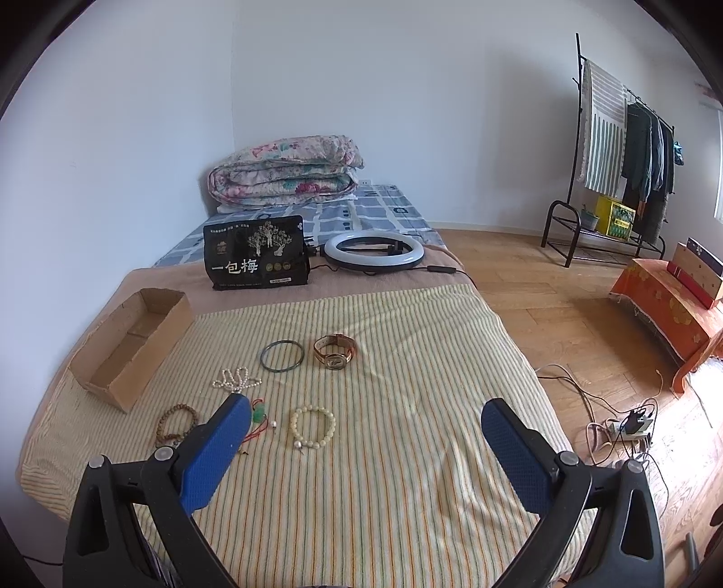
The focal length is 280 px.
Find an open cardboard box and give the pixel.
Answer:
(131,348)

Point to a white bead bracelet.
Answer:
(313, 428)

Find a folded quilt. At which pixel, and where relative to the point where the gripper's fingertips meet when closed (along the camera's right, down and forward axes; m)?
(285, 170), offset (-0.363, -0.701, 0.992)

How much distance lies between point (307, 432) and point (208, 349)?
241mm

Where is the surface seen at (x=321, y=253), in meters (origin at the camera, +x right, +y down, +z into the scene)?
(-0.108, -0.157, 0.693)

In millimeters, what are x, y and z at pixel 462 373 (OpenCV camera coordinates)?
(145, 87, 384)

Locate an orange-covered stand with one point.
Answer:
(669, 312)

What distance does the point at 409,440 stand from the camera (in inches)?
11.84

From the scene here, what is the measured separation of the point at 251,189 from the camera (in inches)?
44.68

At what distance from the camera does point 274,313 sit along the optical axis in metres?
0.504

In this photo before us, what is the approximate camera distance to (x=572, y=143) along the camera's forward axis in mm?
1359

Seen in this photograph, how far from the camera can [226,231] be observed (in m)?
0.533

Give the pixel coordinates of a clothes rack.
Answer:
(628, 158)

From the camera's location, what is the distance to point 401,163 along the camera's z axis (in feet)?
5.112

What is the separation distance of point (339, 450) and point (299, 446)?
4.7 cm

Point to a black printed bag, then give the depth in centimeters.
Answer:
(255, 258), 55.7 centimeters

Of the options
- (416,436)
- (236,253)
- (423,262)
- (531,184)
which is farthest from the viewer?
(531,184)

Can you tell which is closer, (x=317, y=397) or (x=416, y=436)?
(x=416, y=436)

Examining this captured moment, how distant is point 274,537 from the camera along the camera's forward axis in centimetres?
20.3

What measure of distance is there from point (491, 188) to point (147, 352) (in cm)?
203.9

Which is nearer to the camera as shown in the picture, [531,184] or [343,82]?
[343,82]

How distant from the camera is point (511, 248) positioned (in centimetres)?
161.9

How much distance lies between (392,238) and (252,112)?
4.513ft
